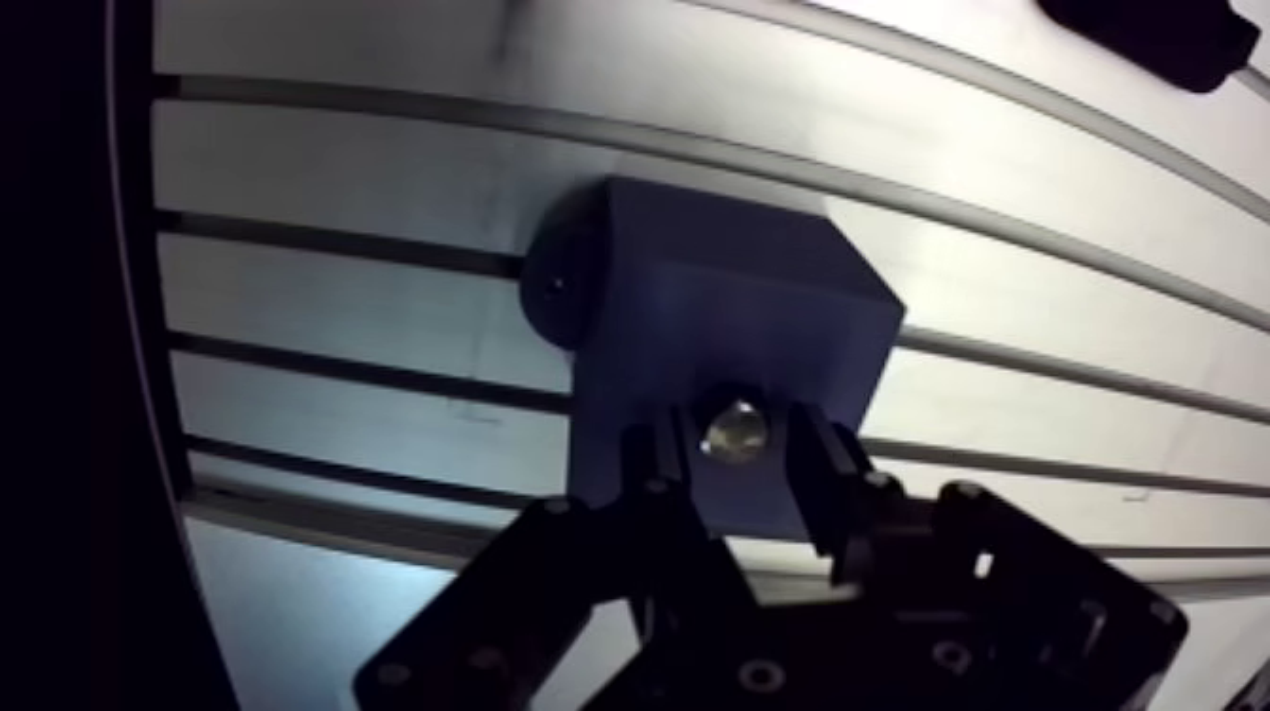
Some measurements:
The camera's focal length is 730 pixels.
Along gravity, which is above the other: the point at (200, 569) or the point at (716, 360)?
The point at (716, 360) is higher.
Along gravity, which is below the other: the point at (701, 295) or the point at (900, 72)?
The point at (900, 72) is lower.
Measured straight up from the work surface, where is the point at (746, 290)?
It's 0.073 metres up.
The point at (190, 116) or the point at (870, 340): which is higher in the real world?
It's the point at (870, 340).
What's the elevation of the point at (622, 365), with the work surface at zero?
Its height is 0.074 metres.
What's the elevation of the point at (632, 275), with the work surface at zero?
Its height is 0.073 metres.
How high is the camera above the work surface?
The camera is at 0.223 metres.
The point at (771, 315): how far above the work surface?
It's 0.073 metres up.
